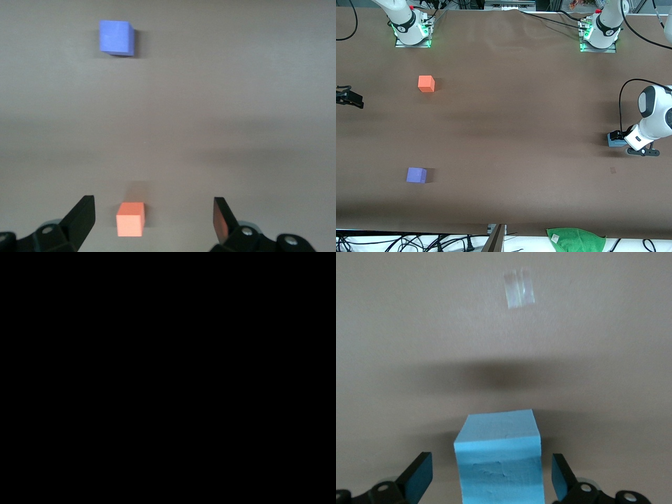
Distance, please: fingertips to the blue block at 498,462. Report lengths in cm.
2.7 cm
